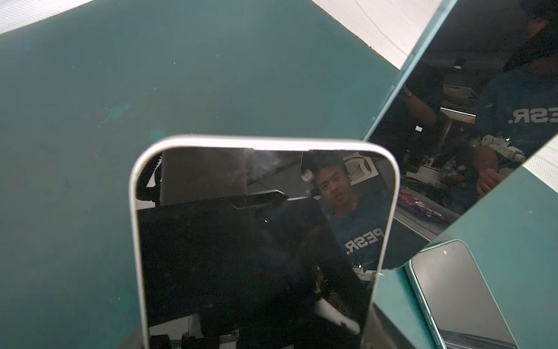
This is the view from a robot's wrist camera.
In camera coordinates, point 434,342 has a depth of 0.21 meters.
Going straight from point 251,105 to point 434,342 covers 0.26 meters.
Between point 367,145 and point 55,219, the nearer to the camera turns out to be point 367,145.
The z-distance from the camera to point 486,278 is 0.25 meters.
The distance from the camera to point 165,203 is 0.06 meters.
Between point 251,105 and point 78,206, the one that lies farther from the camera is point 251,105.
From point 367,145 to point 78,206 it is 0.21 meters.
